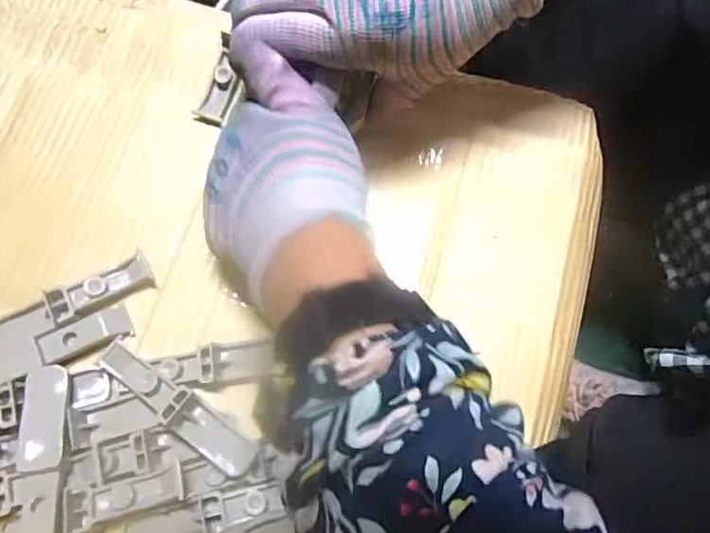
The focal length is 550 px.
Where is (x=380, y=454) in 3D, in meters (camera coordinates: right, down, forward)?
(0.007, 0.055, 0.160)

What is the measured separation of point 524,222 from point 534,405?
114 millimetres

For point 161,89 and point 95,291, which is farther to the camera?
point 161,89

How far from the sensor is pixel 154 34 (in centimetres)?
36.6

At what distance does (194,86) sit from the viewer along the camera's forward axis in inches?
14.03

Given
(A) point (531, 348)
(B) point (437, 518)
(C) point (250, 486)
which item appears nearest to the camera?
(B) point (437, 518)

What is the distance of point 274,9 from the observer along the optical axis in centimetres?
26.3

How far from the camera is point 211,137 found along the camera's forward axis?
34.9cm

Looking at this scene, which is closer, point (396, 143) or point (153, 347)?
point (153, 347)

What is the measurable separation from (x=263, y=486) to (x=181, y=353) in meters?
0.084

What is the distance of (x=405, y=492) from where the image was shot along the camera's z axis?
0.156 m

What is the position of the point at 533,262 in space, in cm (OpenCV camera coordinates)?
(11.2, -0.2, 34.6)

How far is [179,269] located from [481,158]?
0.661ft

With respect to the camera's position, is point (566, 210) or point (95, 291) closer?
point (95, 291)

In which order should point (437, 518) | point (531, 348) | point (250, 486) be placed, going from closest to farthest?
point (437, 518) < point (250, 486) < point (531, 348)

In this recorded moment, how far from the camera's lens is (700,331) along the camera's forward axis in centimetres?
39.2

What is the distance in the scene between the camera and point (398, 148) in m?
0.346

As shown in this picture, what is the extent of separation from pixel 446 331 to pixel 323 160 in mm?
99

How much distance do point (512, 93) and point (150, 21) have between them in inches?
9.72

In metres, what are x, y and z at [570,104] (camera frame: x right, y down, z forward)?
(0.138, -0.104, 0.352)

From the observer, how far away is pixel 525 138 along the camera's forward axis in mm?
350

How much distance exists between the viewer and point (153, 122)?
13.86 inches

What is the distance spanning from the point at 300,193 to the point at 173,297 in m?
0.129
